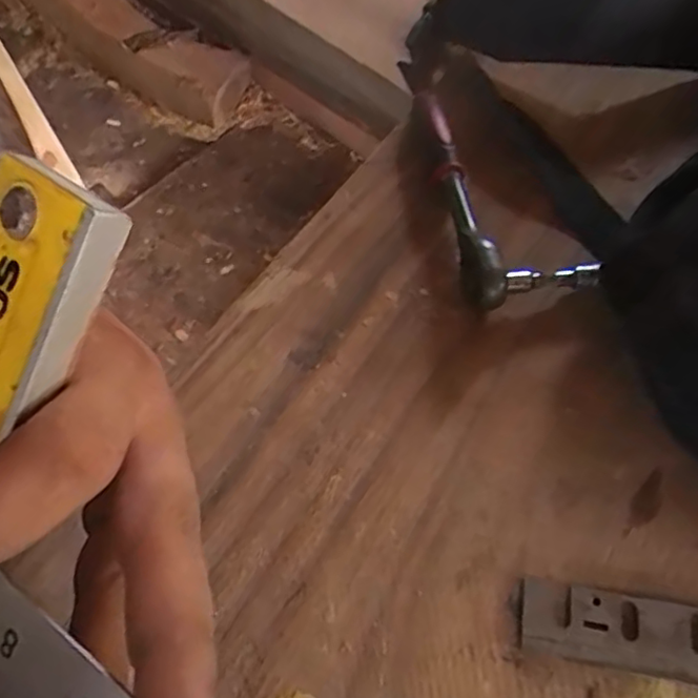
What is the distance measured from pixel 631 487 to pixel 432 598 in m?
0.103

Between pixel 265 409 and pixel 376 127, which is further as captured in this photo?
pixel 376 127

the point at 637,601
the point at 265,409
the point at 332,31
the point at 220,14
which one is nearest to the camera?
the point at 637,601

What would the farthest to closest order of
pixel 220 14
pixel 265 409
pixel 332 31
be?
pixel 220 14, pixel 332 31, pixel 265 409

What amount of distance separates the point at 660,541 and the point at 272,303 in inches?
8.35

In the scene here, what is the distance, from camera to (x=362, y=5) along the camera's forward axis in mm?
1065

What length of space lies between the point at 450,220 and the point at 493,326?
2.45 inches

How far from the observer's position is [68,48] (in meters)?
1.457

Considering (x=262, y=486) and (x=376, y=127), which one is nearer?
(x=262, y=486)

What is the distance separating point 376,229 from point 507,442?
0.138m

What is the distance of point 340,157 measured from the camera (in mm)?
1262

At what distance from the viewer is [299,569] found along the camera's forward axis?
26.2cm

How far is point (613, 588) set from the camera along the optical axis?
0.253 meters

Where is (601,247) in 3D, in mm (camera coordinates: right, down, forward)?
(134, -54, 324)

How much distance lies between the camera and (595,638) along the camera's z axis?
244 mm

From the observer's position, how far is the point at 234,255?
4.013 ft

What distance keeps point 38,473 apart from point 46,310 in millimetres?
37

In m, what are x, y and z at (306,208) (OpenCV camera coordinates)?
(-0.087, -0.286, 1.246)

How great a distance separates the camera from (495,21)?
0.548 meters

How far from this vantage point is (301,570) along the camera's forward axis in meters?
0.262

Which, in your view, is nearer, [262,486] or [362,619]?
[362,619]

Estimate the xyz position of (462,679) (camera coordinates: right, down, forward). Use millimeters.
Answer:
(44, 130, 240)

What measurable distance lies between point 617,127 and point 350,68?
82.1 centimetres
